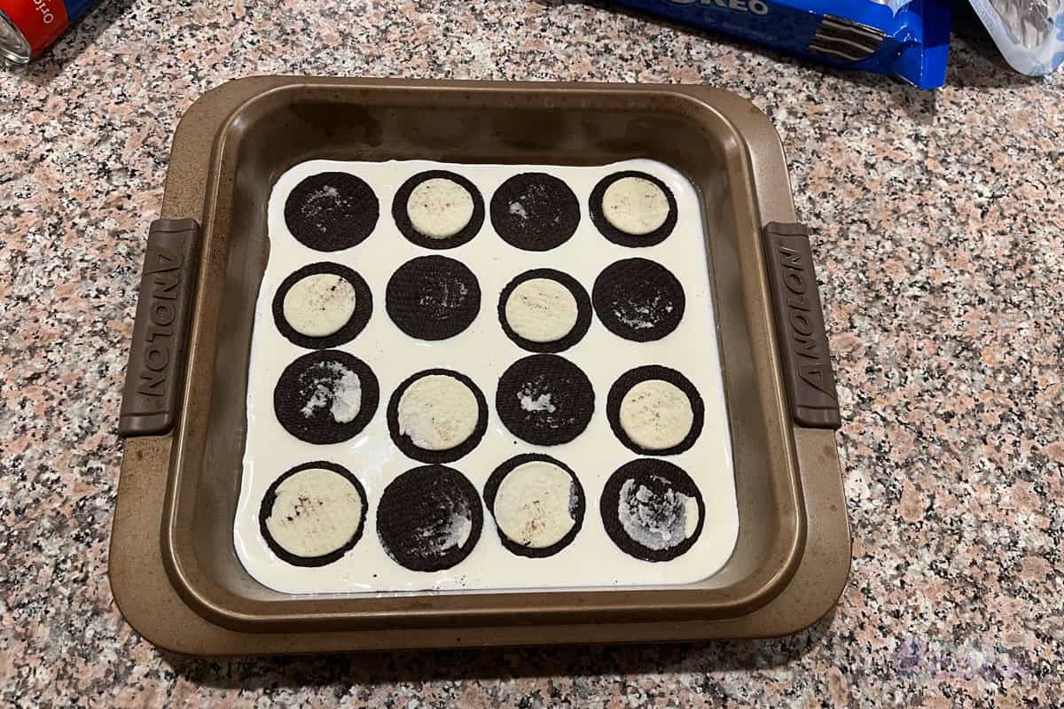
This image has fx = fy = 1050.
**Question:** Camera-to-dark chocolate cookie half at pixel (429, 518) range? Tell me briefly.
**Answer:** Its depth is about 43.7 cm.

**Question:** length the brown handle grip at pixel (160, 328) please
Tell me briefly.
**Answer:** My estimate is 8.7 cm.

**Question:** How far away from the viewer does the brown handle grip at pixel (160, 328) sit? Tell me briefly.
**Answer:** 41.9 cm from the camera.

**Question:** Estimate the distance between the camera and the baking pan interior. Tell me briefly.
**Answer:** About 49.9 cm from the camera.

